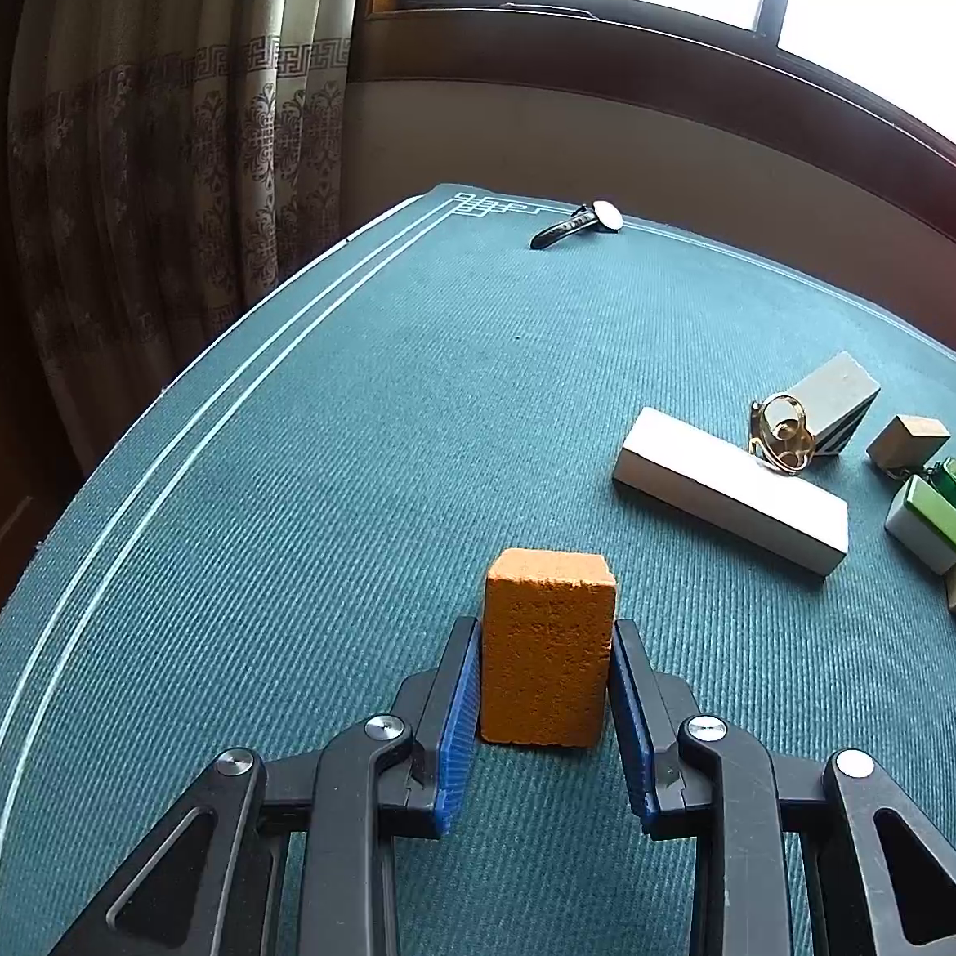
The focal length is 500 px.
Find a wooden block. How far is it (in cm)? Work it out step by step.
Pixel: (547, 619)
Endpoints: (482, 643), (608, 652)
Apparent span = √((608 − 482)² + (652 − 643)²) = 126 px
Physical span ≈ 2.8 cm
Distance = focal length × physical span / apparent span = 500 × 2.8 / 126 = 11.1 cm
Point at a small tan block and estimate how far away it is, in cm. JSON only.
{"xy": [909, 439], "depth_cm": 19.4}
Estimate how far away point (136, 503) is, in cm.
13.6
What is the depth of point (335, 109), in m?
0.49
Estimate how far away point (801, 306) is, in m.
0.36
